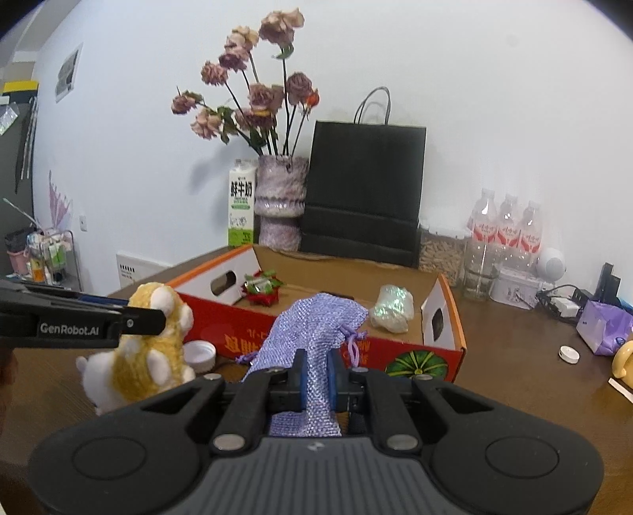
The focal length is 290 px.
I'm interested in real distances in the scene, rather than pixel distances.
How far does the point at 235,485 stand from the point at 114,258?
1.517 meters

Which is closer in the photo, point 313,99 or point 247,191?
point 313,99

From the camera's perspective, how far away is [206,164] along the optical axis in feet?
2.788

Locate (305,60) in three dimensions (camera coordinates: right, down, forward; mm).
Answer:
(-33, -616, 634)

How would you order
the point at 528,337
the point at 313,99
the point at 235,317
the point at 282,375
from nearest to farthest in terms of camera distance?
the point at 282,375, the point at 235,317, the point at 528,337, the point at 313,99

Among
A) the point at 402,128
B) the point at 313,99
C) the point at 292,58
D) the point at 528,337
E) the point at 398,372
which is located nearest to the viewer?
the point at 398,372

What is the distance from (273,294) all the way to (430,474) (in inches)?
16.49

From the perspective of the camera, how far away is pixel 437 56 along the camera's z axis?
51.7 centimetres

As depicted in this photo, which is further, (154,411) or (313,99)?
(313,99)

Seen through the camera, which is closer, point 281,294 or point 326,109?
point 281,294

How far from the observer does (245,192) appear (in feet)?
2.366

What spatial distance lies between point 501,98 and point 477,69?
0.305 ft

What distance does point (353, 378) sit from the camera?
0.100 meters

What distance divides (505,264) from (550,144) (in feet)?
1.118

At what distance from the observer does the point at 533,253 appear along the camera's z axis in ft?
1.810

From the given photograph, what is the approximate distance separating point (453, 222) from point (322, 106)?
1.465 ft

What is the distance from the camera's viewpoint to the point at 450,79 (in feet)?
1.742

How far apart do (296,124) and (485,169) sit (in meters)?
0.492

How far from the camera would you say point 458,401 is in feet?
0.244

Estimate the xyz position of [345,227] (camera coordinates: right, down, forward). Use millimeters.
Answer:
(63, -128, 641)

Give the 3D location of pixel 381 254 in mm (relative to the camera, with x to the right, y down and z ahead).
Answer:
(139, -67, 627)

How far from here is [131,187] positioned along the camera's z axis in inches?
39.71

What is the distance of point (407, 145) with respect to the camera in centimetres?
53.4
